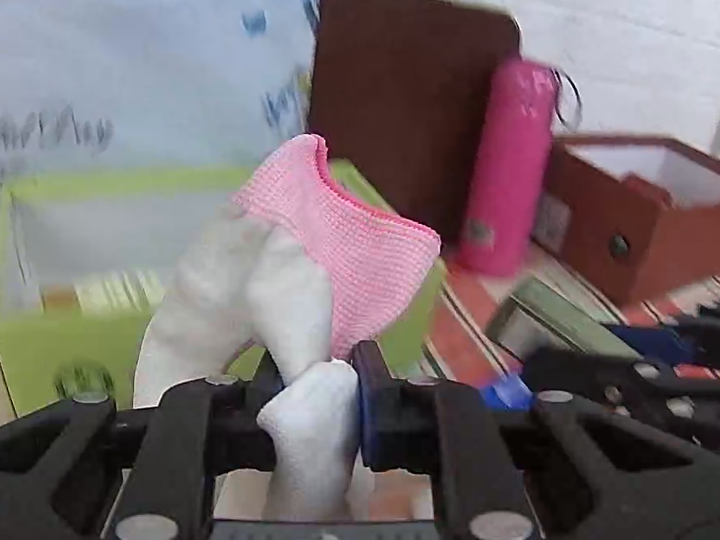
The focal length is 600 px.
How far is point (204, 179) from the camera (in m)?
0.462
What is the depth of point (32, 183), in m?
0.411
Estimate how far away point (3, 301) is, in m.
0.312
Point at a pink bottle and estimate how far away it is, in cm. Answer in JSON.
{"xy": [516, 137], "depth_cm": 51.5}
